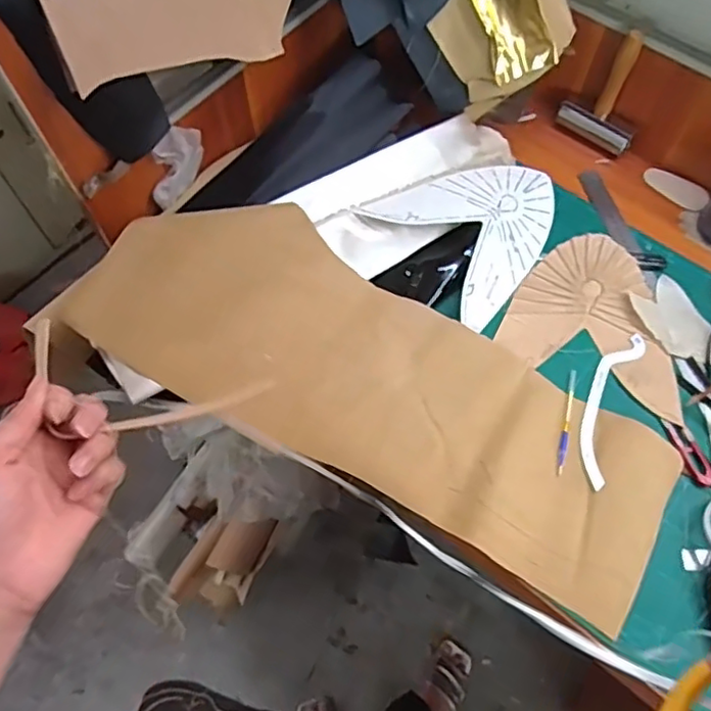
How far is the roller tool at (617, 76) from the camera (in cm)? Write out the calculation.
Edge pixels: (642, 33), (582, 138)
True size parallel to the image plane ≈ 15.4 cm
Apparent size = √((642 − 582)² + (138 − 33)²) = 121 px
Focal length ≈ 630 px
Depth = focal length × true size / apparent size = 630 × 15.4 / 121 = 80.2 cm
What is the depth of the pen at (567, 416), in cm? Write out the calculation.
Edge pixels: (575, 370), (558, 474)
True size parallel to the image plane ≈ 11.6 cm
Apparent size = √((575 − 558)² + (474 − 370)²) = 105 px
Depth = focal length × true size / apparent size = 630 × 11.6 / 105 = 69.6 cm
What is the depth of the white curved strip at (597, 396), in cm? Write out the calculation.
Edge pixels: (637, 332), (590, 487)
True size parallel to the image plane ≈ 17.9 cm
Apparent size = √((637 − 590)² + (487 − 332)²) = 162 px
Depth = focal length × true size / apparent size = 630 × 17.9 / 162 = 69.6 cm
